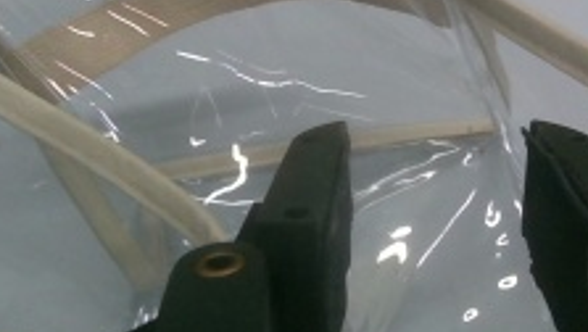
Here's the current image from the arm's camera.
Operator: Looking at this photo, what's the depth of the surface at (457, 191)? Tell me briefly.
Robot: I'd estimate 31.6 cm.
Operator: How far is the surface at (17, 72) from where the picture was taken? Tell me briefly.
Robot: 22.7 cm, roughly.
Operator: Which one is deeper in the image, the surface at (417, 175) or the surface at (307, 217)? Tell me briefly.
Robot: That's the surface at (417, 175).
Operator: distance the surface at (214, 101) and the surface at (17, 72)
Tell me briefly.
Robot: 11.2 cm or so.
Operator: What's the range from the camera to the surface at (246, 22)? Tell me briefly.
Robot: About 34.0 cm.
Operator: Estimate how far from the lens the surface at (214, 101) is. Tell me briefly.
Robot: Somewhere near 32.2 cm.
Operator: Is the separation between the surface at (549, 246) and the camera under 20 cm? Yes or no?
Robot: yes
